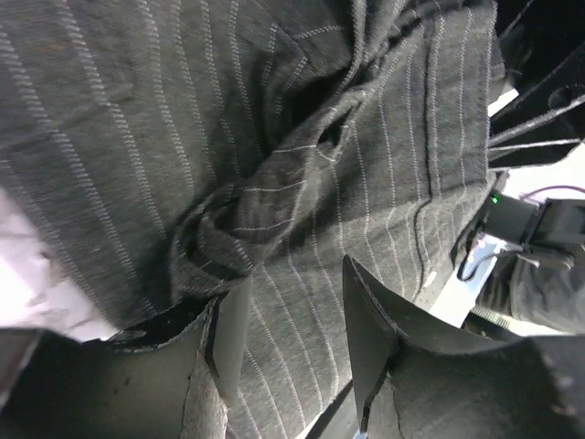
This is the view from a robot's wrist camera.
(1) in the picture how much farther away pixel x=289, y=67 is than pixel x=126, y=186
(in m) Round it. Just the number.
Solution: 0.02
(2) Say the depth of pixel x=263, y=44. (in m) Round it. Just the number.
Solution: 0.12
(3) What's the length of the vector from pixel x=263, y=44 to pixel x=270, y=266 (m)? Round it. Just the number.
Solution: 0.09
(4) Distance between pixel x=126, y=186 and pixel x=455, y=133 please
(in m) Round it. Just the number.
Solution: 0.16
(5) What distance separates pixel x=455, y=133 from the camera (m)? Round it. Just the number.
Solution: 0.18
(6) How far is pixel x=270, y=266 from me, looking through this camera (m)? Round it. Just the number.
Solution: 0.15
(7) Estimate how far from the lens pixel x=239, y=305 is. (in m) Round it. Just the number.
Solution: 0.12
